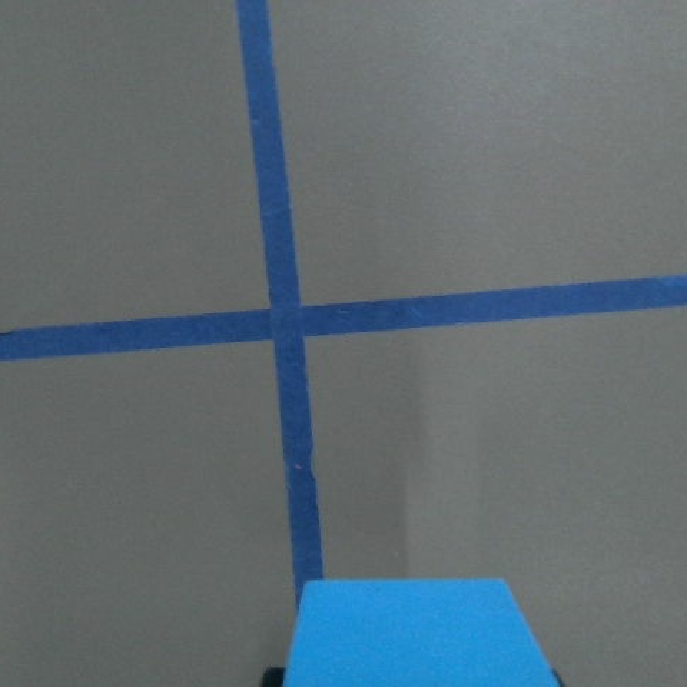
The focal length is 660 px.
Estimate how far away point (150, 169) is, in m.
0.216
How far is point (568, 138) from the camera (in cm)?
21.3
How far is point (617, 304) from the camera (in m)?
0.214
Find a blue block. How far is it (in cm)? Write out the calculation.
Pixel: (367, 633)
Endpoints: (295, 633), (530, 633)
Size in the image = 530 - 295 = 235 px
True size: about 4.8 cm
Depth = focal length * true size / size in the image = 660 * 4.8 / 235 = 13.5 cm
